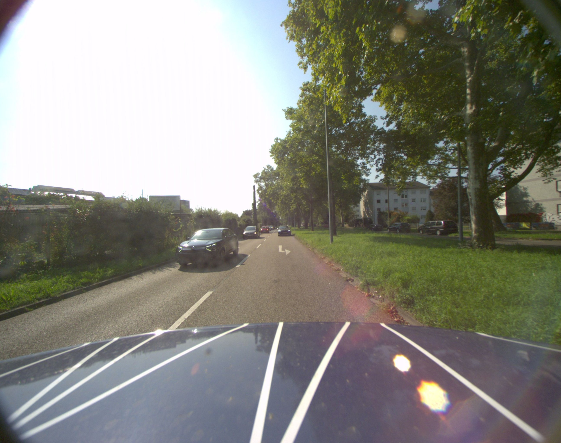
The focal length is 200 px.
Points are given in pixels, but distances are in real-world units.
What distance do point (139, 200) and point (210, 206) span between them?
26.8 feet

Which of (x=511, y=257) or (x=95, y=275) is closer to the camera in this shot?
(x=95, y=275)

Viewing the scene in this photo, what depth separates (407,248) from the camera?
8.67 meters

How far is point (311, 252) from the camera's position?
1097 centimetres

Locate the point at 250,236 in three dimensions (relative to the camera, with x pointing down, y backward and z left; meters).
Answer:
(1.58, -23.91, 3.75)

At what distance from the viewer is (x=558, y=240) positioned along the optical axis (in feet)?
48.9

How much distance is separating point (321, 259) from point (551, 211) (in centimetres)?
3395

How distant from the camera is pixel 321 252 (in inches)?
369

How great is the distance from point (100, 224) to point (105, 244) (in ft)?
2.87

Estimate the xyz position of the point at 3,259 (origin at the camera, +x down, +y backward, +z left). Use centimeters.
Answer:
(99, -554, 783)

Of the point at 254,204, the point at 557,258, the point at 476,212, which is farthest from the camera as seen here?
the point at 254,204

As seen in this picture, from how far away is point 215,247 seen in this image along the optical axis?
25.6 feet

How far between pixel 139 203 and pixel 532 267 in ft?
48.7

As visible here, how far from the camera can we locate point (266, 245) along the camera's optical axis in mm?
15955

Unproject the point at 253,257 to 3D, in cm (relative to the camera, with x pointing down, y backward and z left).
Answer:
(176, -1023, 143)

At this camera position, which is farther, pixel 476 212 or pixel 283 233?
pixel 283 233

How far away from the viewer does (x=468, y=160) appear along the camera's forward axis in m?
8.30

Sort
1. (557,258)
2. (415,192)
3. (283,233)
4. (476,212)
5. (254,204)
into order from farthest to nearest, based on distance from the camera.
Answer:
(415,192)
(254,204)
(283,233)
(476,212)
(557,258)

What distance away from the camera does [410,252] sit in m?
7.82

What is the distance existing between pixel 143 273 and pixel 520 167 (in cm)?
3591

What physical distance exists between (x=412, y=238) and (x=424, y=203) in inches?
2497

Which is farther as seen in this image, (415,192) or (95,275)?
(415,192)

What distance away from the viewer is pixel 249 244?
681 inches
